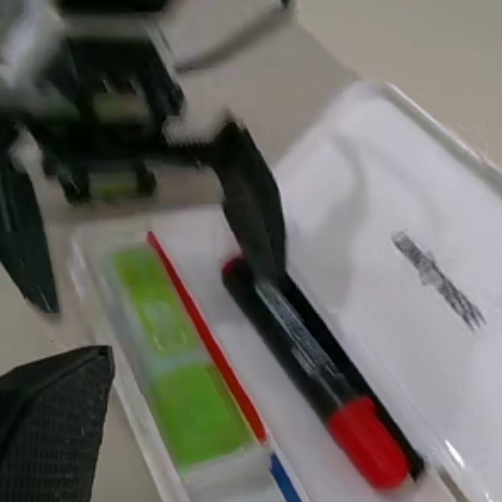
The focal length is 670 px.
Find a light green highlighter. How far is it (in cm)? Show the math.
Location: (201, 422)
Endpoints: (135, 371), (199, 339)
Size in pixels = √((199 − 135)² + (371 − 339)²) = 72 px
True size ≈ 2.8 cm
Distance from the camera = focal length × true size ÷ size in pixels = 670 × 2.8 ÷ 72 = 26.1 cm
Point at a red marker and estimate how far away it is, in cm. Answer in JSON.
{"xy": [349, 414], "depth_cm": 24.5}
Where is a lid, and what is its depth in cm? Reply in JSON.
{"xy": [451, 286], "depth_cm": 27.1}
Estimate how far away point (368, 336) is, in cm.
27.6
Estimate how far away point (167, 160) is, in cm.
27.2
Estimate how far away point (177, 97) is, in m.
0.258
